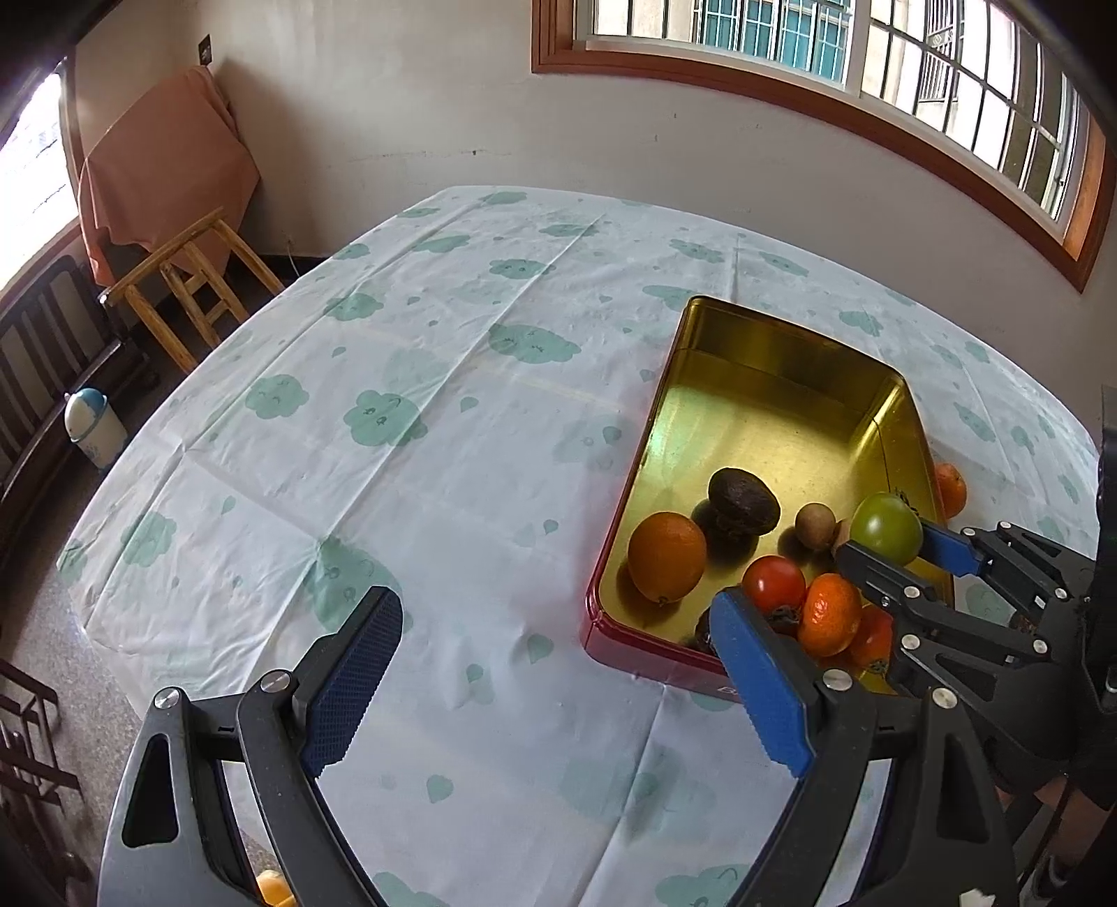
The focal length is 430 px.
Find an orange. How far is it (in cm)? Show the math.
Location: (669, 543)
Edge pixels: (667, 512), (667, 603)
Size in pixels = 603 − 512 = 91 px
Physical size ≈ 3.9 cm
Depth = focal length × physical size ÷ size in pixels = 430 × 3.9 ÷ 91 = 18.4 cm
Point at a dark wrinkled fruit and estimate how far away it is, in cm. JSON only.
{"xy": [746, 505], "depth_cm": 18.9}
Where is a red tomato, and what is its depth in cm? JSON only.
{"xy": [773, 580], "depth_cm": 16.9}
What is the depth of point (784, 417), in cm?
26.6
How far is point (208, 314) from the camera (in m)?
0.73
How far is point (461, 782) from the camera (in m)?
0.14
